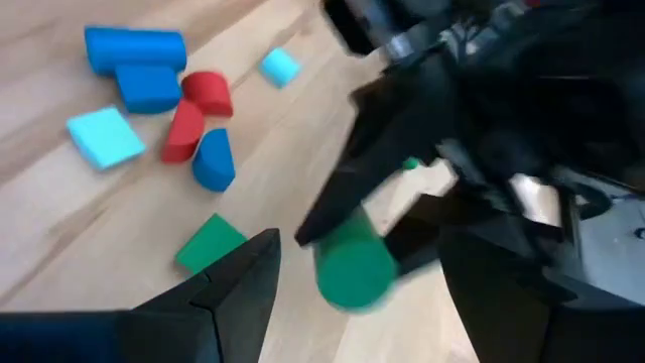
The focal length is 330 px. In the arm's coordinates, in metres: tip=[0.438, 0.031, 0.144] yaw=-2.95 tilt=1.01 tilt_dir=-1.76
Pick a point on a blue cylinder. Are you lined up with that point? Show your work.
Blue cylinder: pixel (119, 45)
Going straight down, the gripper lands at: (328, 252)
Error right in the image: about -0.110 m
Error up in the image: about 0.155 m
Image right, in the arm's axes = (cos(yaw), sin(yaw)) = (cos(-2.95), sin(-2.95)) = (-0.982, -0.190)
Image up, in the arm's axes = (-sin(yaw), cos(yaw)) = (0.190, -0.982)
Move = error right * image right + error up * image up = -0.110 * (-0.982, -0.190) + 0.155 * (0.190, -0.982) = (0.137, -0.131) m
New position = tip + move = (0.438, 0.031) + (0.137, -0.131) = (0.575, -0.100) m
Length of the move = sqrt(0.137^2 + (-0.131)^2) = 0.190 m
Lined up (within 0.02 m)? 0.190 >= 0.02, so no
